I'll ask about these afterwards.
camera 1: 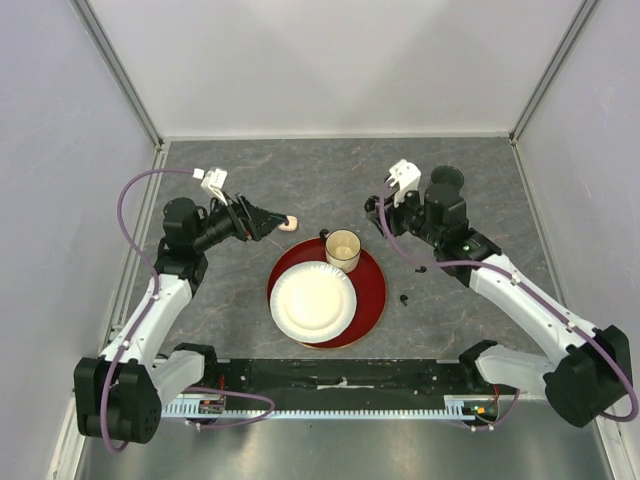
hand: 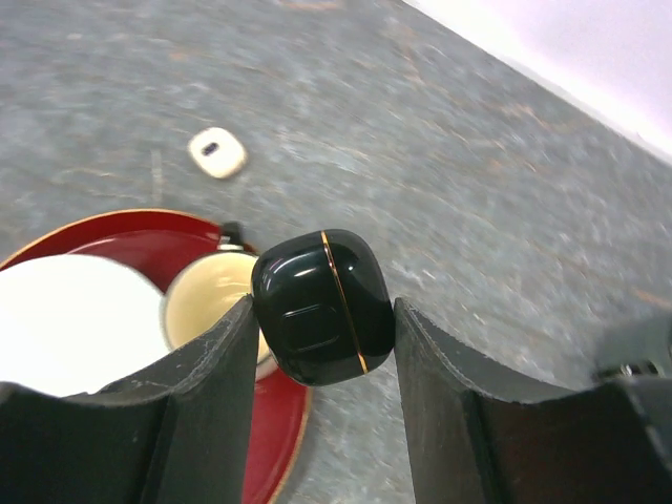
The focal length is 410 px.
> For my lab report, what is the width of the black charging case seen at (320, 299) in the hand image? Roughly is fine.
4cm
